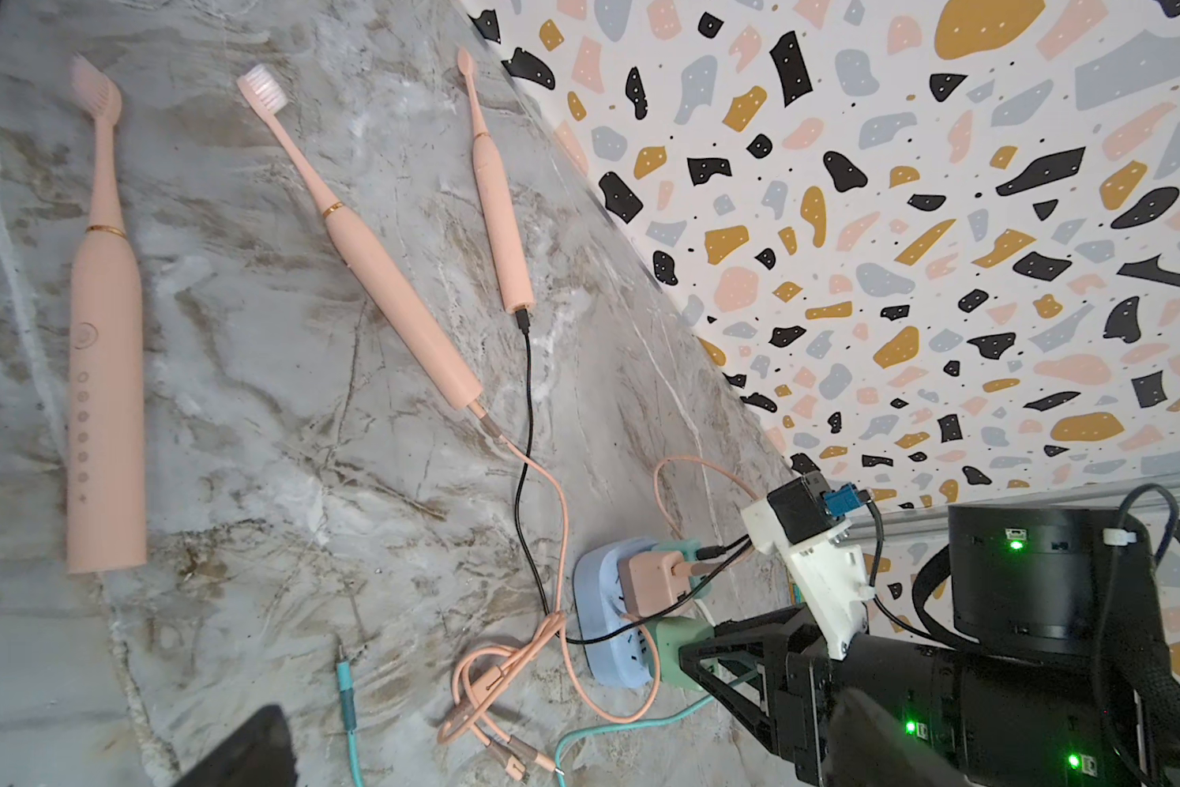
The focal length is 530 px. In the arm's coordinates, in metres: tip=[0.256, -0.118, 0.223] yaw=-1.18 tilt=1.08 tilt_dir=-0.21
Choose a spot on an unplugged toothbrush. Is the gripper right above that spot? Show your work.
Unplugged toothbrush: at (107, 402)
Going straight down, the gripper lands at: (197, 673)
Error right in the picture ≈ -0.056 m
Error up in the picture ≈ 0.097 m
Picture right, in the arm's axes = (cos(yaw), sin(yaw)) = (cos(-1.18), sin(-1.18)) = (0.381, -0.925)
Picture up, in the arm's axes = (-sin(yaw), cos(yaw)) = (0.925, 0.381)
Move = error right × picture right + error up × picture up = -0.056 × (0.381, -0.925) + 0.097 × (0.925, 0.381) = (0.068, 0.089) m
Target = tip + move = (0.256, -0.118) + (0.068, 0.089) = (0.324, -0.029) m
Distance to move = √(0.068² + 0.089²) = 0.112 m
Lined up (within 0.02 m)? 0.112 ≥ 0.02, so no
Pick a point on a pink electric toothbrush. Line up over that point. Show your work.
Pink electric toothbrush: at (359, 247)
Going straight down, the gripper lands at: (197, 673)
Error right in the picture ≈ 0.037 m
Error up in the picture ≈ 0.218 m
Picture right, in the arm's axes = (cos(yaw), sin(yaw)) = (cos(-1.18), sin(-1.18)) = (0.381, -0.925)
Picture up, in the arm's axes = (-sin(yaw), cos(yaw)) = (0.925, 0.381)
Move = error right × picture right + error up × picture up = 0.037 × (0.381, -0.925) + 0.218 × (0.925, 0.381) = (0.216, 0.049) m
Target = tip + move = (0.256, -0.118) + (0.216, 0.049) = (0.472, -0.069) m
Distance to move = √(0.216² + 0.049²) = 0.221 m
Already lined up (within 0.02 m)? 0.221 ≥ 0.02, so no
